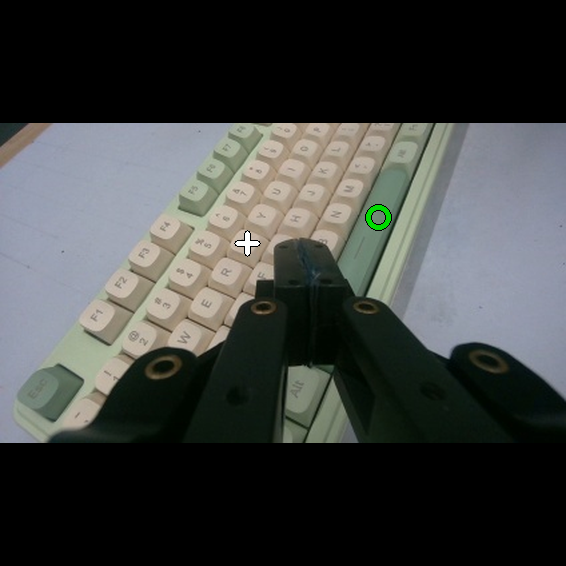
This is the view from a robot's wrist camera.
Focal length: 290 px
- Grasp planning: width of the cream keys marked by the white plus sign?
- 1.7 centimeters.
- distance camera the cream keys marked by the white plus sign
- 15.2 centimeters.
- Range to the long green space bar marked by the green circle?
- 14.8 centimeters.
